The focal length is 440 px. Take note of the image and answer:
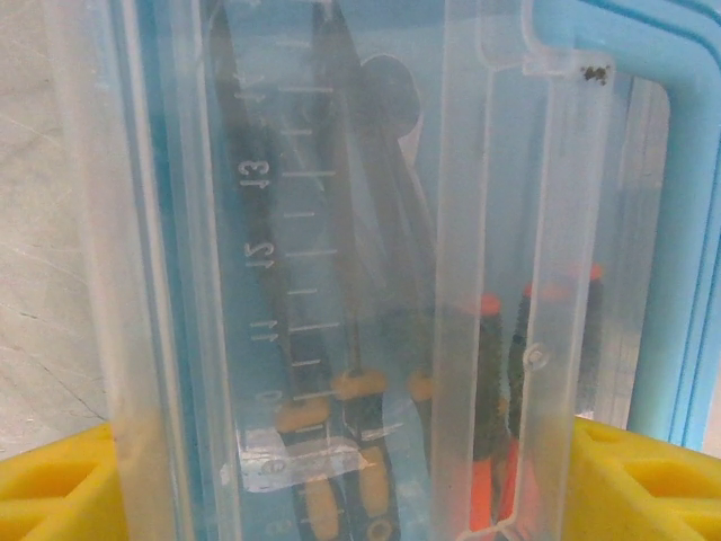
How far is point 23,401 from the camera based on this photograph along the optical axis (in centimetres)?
15.1

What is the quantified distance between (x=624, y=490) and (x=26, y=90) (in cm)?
17.8

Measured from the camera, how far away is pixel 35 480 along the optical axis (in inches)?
2.74

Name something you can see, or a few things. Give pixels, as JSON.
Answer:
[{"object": "clear lid", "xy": [496, 225]}]

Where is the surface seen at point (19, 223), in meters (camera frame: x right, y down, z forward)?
(-0.107, -0.015, 0.140)

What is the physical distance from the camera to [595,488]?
0.070 meters

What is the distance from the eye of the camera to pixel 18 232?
14.0 cm

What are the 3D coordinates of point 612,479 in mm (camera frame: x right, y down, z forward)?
(39, 31, 66)

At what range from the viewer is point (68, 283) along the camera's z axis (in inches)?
5.87

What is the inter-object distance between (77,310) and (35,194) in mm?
40

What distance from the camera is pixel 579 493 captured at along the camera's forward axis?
7.5 cm

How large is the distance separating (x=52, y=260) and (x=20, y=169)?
3.0 cm

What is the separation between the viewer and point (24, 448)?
0.507 feet

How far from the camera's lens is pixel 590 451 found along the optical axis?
7.3 cm
